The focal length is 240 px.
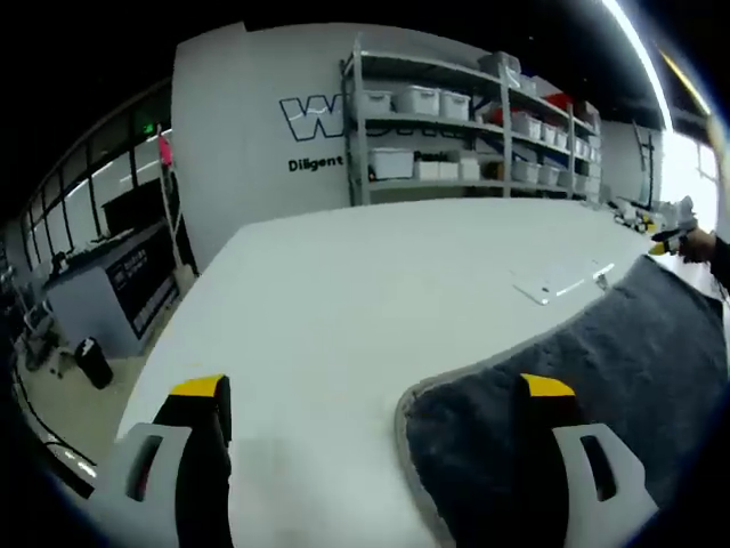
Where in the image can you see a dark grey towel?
(593, 365)

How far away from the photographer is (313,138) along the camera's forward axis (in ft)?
6.674

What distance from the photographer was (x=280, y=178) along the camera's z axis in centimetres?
209.0

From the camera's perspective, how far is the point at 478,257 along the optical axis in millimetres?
355

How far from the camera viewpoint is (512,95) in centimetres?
184.9

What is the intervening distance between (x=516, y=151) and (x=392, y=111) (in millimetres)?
2225

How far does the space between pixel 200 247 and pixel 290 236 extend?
6.905 ft

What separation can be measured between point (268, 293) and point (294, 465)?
0.225 meters

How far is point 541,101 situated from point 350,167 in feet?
8.302

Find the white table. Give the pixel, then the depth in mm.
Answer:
(342, 297), 280 mm

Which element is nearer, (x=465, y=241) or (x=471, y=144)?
(x=465, y=241)

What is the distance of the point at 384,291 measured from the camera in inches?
11.25

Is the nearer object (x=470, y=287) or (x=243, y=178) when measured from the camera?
(x=470, y=287)

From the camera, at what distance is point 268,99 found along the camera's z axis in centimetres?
171.4

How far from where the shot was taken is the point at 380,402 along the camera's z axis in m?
0.152

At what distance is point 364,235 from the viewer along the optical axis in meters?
0.480

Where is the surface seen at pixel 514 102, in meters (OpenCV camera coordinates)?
(1.870, -2.189, 2.087)

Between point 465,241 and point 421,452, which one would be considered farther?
point 465,241

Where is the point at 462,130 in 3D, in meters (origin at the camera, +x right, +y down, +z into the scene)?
(1.118, -1.702, 2.376)
